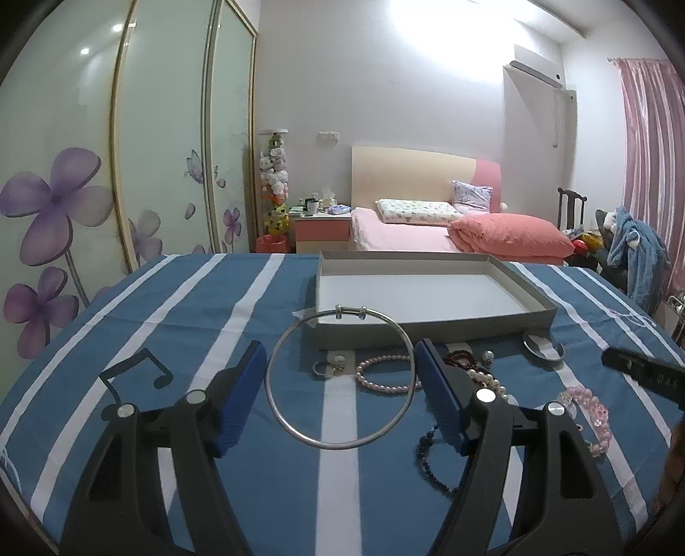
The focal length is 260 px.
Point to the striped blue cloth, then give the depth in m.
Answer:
(171,325), 0.289 m

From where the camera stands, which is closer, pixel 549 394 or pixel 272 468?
pixel 272 468

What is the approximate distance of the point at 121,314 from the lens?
29.8 cm

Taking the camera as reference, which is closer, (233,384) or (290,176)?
(233,384)

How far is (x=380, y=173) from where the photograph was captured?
7.004 feet

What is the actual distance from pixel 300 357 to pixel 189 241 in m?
1.30

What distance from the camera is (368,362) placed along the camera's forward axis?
24.7cm

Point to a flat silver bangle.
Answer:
(544, 349)

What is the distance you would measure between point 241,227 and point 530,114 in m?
3.15

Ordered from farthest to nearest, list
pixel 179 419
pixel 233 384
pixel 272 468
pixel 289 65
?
pixel 289 65 > pixel 272 468 > pixel 233 384 > pixel 179 419

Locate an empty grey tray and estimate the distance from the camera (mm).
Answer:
(433, 300), 364 mm

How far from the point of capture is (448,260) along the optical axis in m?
0.46

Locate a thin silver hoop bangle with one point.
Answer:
(341, 377)

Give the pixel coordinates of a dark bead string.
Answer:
[428,462]

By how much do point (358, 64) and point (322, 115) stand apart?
61.8cm

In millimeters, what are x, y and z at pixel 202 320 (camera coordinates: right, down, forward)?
(-182, 53, 306)

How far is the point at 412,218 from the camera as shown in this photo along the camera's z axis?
6.129 ft

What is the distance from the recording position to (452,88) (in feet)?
5.99

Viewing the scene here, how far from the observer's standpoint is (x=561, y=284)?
416 millimetres

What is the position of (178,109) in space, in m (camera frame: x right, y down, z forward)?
(-0.826, -0.857, 0.930)

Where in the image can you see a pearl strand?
[385,377]

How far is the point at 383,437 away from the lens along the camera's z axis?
17.6cm

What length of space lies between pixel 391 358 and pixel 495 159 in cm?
268.1
